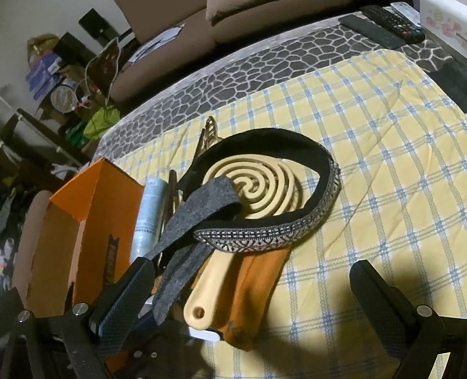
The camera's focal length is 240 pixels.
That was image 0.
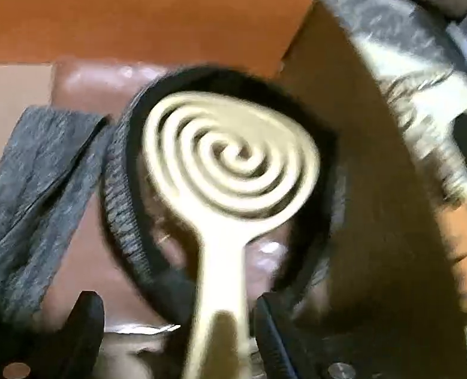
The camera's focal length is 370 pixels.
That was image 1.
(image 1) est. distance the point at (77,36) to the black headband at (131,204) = 132 mm
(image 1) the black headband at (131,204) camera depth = 153 mm
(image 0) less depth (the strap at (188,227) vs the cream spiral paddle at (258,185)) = the strap
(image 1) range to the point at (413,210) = 168 mm
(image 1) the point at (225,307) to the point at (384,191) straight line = 103 mm
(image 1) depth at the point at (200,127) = 189 mm
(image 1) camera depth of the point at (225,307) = 146 mm
